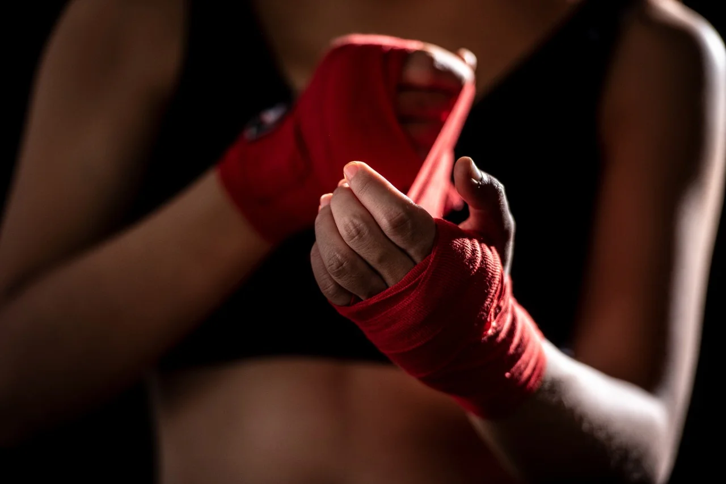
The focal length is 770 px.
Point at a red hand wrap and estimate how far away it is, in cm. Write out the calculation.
Location: (340, 139)
Edge pixels: (231, 196), (472, 83)
Size in pixels = √((472 − 231)² + (196 − 83)²) = 266 px
Physical size ≈ 15.5 cm
Distance from the camera = focal length × physical size ÷ size in pixels = 770 × 15.5 ÷ 266 = 44.9 cm
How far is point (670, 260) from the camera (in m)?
0.516
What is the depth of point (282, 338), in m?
0.588
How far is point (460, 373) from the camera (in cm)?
36.0
